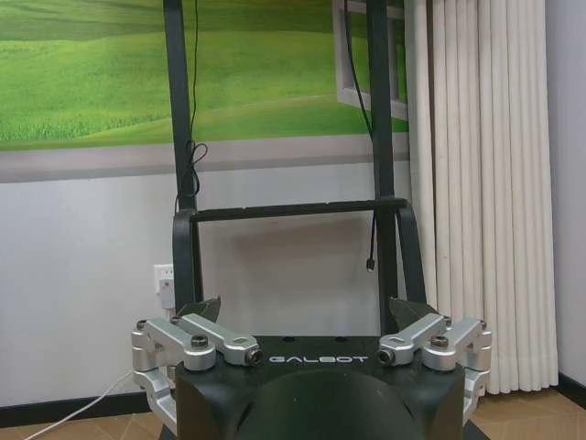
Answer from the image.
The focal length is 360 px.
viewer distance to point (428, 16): 0.929 m.
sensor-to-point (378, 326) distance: 1.102 m.
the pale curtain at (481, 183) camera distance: 0.952 m.
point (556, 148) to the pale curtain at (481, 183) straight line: 0.239 m.
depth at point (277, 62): 1.006 m.
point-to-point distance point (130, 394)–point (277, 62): 1.045 m.
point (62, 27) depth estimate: 0.940 m.
